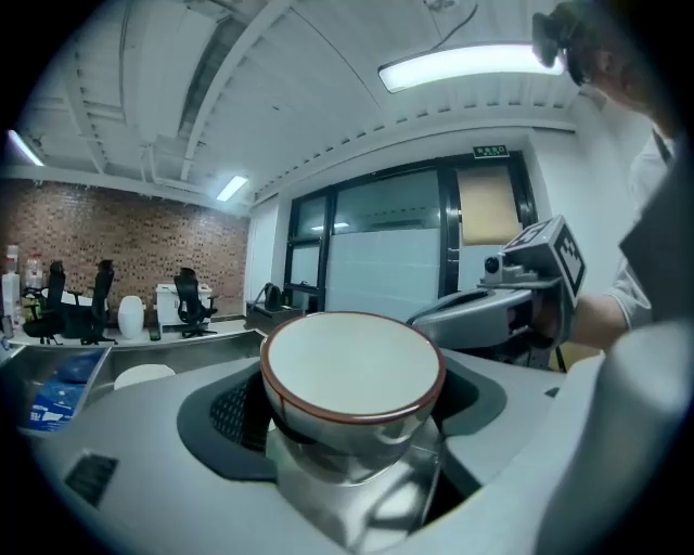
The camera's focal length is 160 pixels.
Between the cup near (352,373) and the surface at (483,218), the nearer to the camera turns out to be the cup near (352,373).
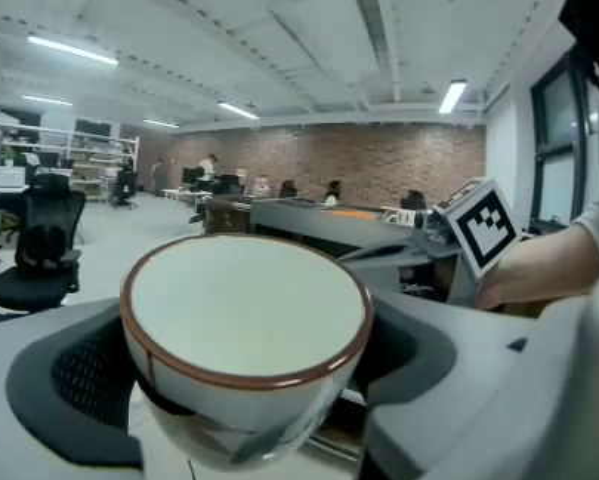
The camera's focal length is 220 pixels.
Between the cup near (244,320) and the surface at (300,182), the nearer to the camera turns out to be the cup near (244,320).
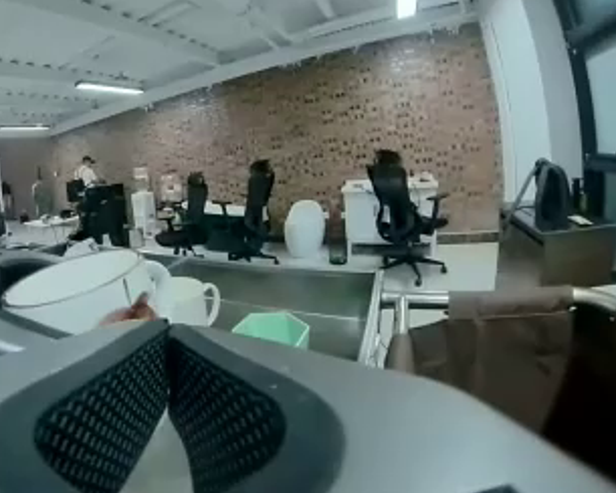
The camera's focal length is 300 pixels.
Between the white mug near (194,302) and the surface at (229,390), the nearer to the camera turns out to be the surface at (229,390).
